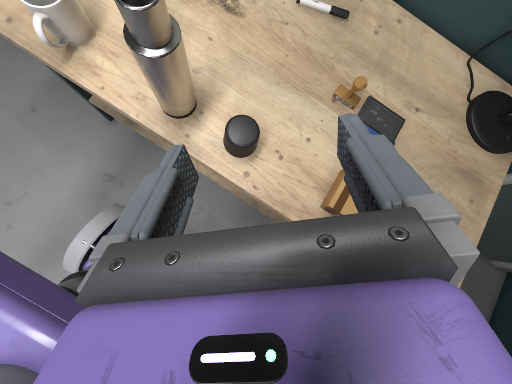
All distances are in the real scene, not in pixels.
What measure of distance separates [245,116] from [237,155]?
83 millimetres

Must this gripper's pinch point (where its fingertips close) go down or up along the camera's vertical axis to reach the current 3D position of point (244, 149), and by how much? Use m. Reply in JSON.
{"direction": "up", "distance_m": 0.056}

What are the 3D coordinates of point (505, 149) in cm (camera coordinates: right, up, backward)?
(63.2, 10.8, -59.0)

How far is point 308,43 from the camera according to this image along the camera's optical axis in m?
0.570

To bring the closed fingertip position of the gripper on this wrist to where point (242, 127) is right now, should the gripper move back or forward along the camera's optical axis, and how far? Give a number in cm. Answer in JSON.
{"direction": "forward", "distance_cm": 30.0}

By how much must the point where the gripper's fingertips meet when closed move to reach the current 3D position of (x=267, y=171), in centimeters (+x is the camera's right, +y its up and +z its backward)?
(2.2, 1.8, -36.4)

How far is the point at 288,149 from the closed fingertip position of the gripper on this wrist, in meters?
0.390

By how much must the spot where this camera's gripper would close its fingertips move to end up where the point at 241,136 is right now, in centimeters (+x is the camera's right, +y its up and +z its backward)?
(-3.1, 7.9, -29.7)

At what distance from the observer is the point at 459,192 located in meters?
0.576

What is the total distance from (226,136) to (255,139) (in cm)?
5.6

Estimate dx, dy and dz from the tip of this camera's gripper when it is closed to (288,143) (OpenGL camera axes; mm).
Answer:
(70, 83, -379)

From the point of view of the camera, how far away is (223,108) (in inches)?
20.44

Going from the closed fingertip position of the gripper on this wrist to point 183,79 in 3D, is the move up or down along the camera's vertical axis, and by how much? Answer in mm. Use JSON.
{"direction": "up", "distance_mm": 159}

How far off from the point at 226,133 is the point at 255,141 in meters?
0.058

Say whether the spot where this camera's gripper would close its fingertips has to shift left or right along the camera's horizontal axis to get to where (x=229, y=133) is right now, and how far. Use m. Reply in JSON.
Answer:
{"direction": "left", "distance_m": 0.054}

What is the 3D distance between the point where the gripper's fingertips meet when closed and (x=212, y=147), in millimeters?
373

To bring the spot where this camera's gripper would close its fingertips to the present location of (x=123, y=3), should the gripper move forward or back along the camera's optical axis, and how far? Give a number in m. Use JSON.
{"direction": "forward", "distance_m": 0.101}

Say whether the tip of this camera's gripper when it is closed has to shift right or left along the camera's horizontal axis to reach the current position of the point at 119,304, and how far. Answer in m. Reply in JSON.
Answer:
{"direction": "left", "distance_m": 0.039}

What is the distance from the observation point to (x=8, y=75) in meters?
1.310

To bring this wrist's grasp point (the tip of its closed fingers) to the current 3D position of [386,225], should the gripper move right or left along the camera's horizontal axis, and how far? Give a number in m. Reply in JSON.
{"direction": "right", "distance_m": 0.030}
